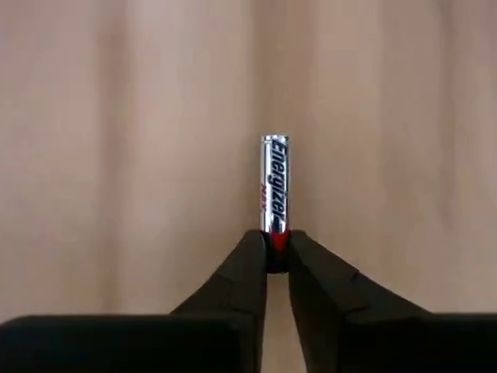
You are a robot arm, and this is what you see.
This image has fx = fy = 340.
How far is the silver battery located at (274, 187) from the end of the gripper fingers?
1.1 in.
